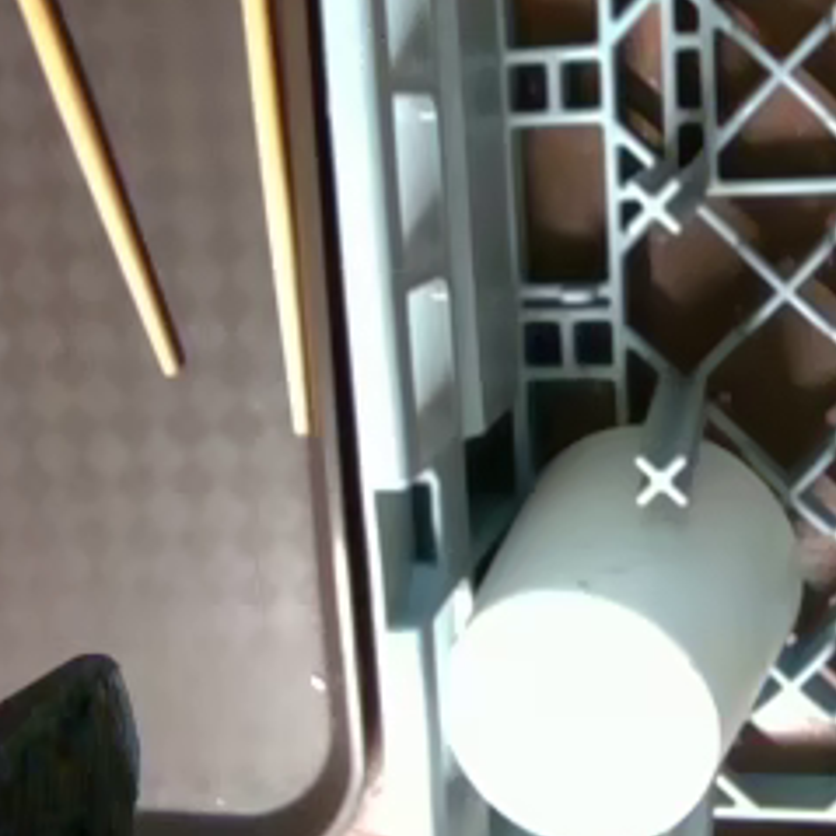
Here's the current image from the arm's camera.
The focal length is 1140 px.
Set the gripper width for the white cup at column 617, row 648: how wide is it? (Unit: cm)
6.2 centimetres.

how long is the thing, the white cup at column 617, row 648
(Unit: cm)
9.7 centimetres.

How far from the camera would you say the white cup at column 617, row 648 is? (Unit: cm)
22.7 centimetres.

